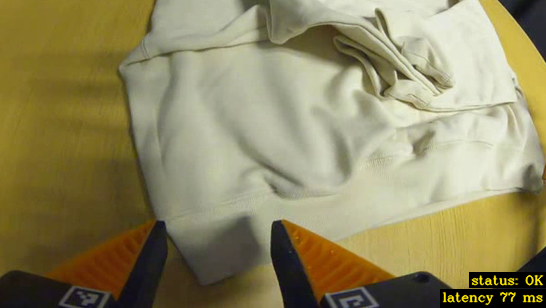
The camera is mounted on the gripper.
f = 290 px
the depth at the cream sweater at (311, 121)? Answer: about 8.0 inches
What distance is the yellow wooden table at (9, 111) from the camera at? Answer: about 6.1 inches
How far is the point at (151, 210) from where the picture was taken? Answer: about 6.4 inches
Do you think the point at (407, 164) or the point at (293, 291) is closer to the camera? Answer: the point at (293, 291)
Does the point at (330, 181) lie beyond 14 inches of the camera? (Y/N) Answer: N
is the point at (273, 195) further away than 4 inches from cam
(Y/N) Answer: Y
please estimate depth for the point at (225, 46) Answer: about 8.6 inches
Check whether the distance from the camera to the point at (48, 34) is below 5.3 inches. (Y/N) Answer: N
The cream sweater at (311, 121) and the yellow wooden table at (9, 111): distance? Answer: about 9.6 inches
